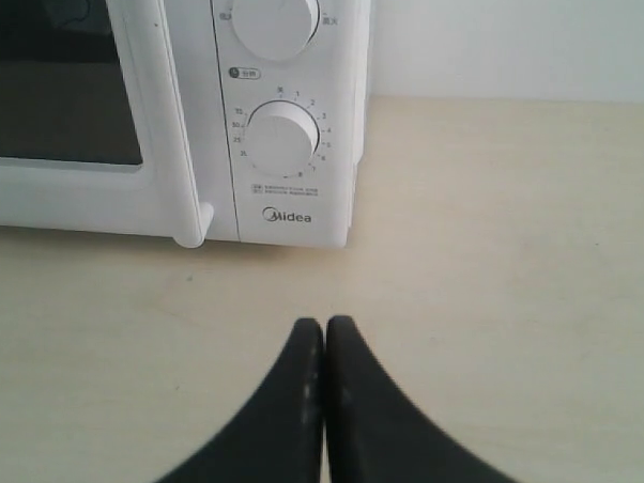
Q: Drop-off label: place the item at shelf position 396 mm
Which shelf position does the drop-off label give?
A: 396 mm
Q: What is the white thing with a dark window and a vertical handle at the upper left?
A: It is a microwave oven.
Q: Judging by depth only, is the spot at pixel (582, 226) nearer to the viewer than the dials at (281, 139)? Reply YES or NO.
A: NO
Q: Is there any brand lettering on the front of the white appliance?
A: Yes, the word Midea is printed near its bottom edge.
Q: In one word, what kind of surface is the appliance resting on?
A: Tabletop
